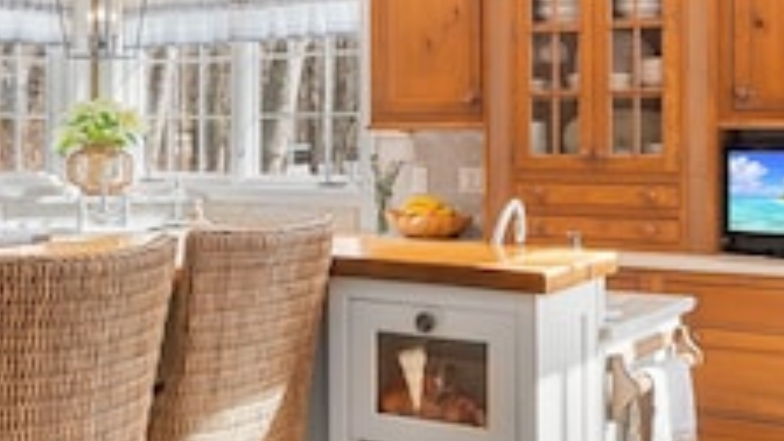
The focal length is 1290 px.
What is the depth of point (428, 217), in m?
4.535
